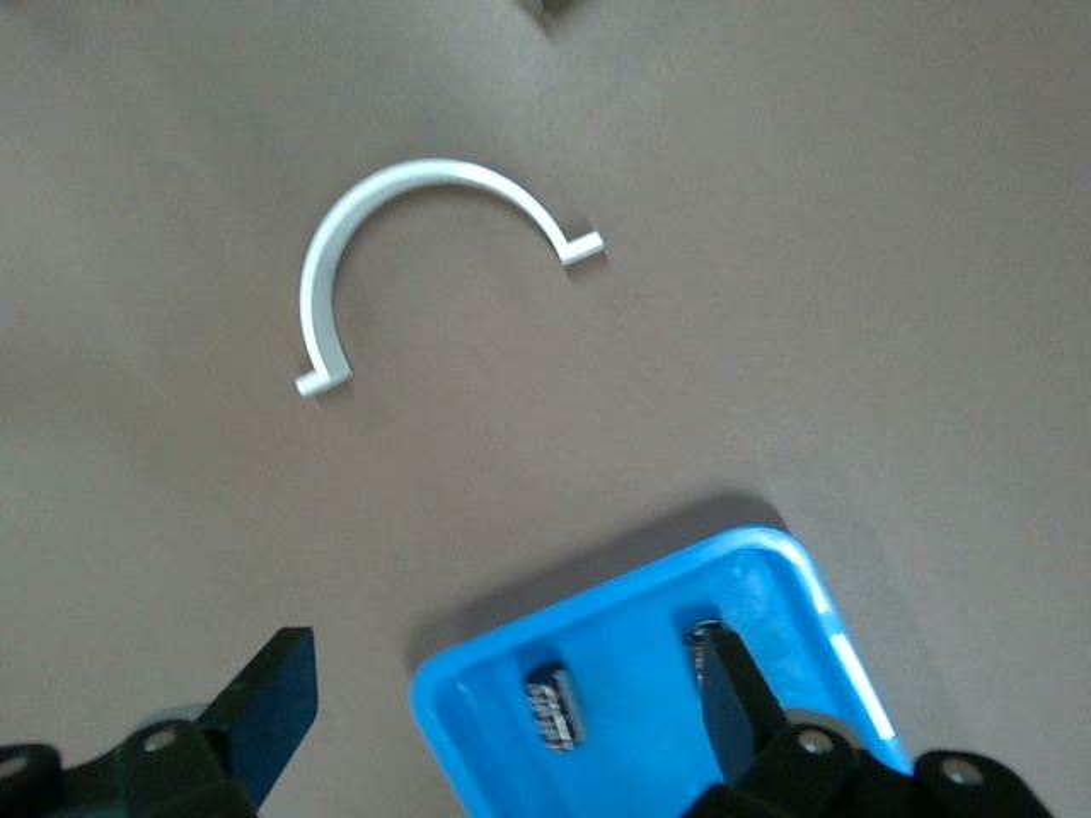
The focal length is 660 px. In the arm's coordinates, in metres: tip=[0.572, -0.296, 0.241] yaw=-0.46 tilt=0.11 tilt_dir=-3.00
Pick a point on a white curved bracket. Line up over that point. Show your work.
White curved bracket: pixel (396, 179)
Going straight down, the gripper lands at: (570, 456)
Error right in the image: about -0.093 m
Error up in the image: about 0.164 m
Image right, in the arm's axes = (cos(yaw), sin(yaw)) = (cos(-0.46), sin(-0.46)) = (0.896, -0.444)
Image up, in the arm's axes = (-sin(yaw), cos(yaw)) = (0.444, 0.896)
Move = error right * image right + error up * image up = -0.093 * (0.896, -0.444) + 0.164 * (0.444, 0.896) = (-0.011, 0.188) m
Target = tip + move = (0.572, -0.296) + (-0.011, 0.188) = (0.561, -0.108) m
Distance to move = sqrt((-0.011)^2 + 0.188^2) = 0.188 m
Lined up to begin with (within 0.02 m)? 0.188 >= 0.02, so no
